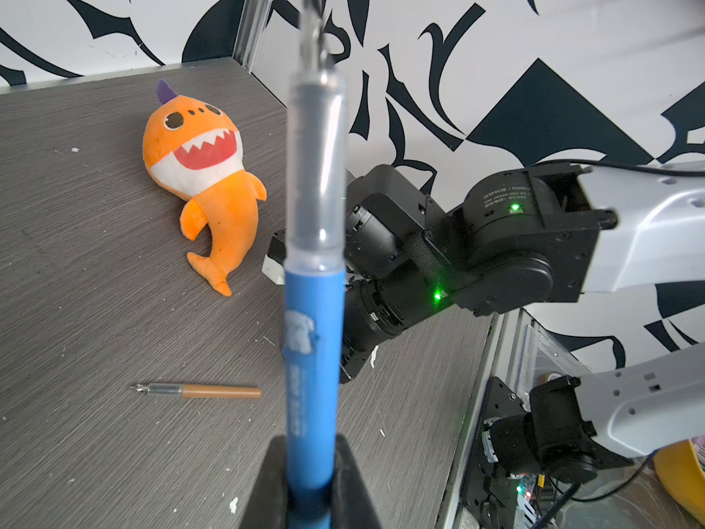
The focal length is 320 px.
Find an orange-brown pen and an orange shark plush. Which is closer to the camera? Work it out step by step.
Orange-brown pen: pixel (190, 390), depth ≈ 31.1 cm
Orange shark plush: pixel (194, 146), depth ≈ 36.5 cm
Compare the depths: 31.1 < 36.5
Answer: orange-brown pen
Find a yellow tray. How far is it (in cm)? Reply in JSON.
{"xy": [680, 474], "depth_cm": 51.8}
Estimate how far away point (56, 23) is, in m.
0.43
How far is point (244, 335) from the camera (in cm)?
37.3
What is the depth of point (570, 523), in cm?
42.7
